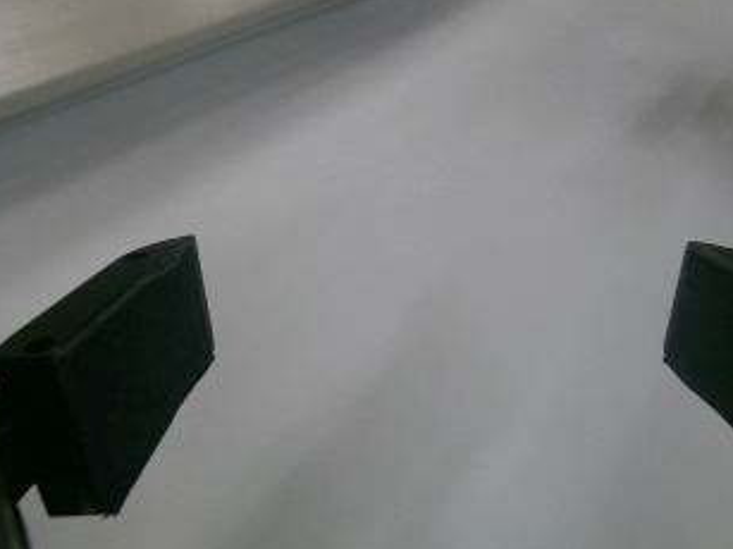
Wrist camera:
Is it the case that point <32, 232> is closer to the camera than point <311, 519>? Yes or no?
No.
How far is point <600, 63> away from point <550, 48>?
Roughly 1.3 inches.
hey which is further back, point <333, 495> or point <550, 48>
Point <550, 48>.
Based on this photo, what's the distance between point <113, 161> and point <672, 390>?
Roughly 9.2 inches.
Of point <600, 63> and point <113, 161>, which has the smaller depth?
Point <113, 161>.
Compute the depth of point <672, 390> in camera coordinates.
Roughly 7.0 inches.
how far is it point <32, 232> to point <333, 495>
Roughly 5.6 inches.
